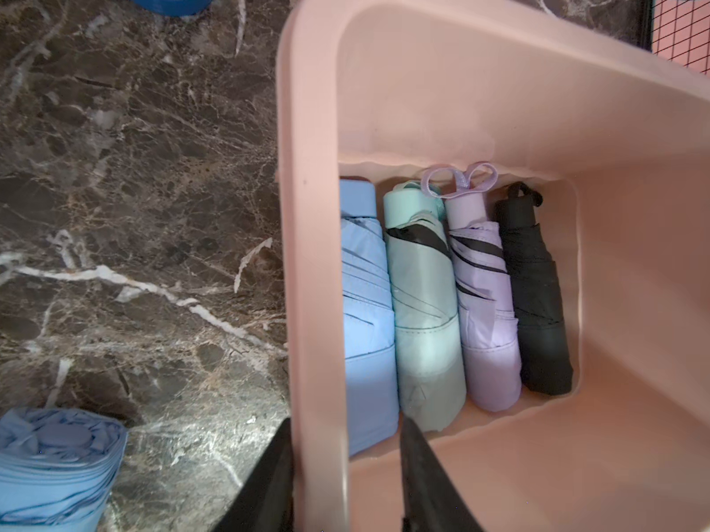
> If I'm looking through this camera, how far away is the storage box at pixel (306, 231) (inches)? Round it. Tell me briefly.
The storage box at pixel (306, 231) sits 3 inches from the camera.
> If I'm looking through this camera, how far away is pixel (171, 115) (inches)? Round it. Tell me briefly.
Pixel (171, 115) sits 7 inches from the camera.
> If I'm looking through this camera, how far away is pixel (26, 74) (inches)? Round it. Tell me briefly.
Pixel (26, 74) sits 6 inches from the camera.
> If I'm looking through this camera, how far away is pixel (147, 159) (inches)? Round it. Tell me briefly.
Pixel (147, 159) sits 7 inches from the camera.
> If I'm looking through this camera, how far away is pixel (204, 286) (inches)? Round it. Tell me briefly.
Pixel (204, 286) sits 8 inches from the camera.
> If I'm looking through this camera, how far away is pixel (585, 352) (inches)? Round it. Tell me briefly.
Pixel (585, 352) sits 10 inches from the camera.
